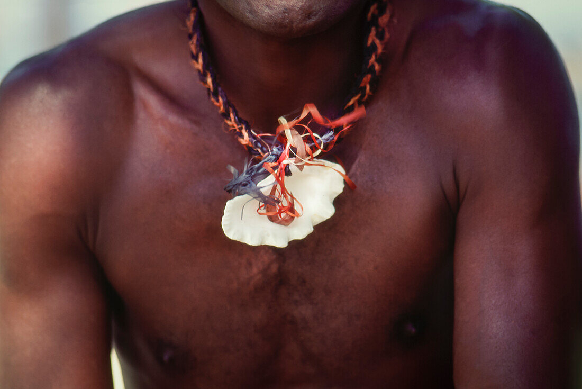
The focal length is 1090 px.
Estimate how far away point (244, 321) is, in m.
0.93
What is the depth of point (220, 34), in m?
0.91
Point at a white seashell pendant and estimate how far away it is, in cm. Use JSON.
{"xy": [302, 190], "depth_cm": 86.1}
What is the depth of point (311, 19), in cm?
81.8
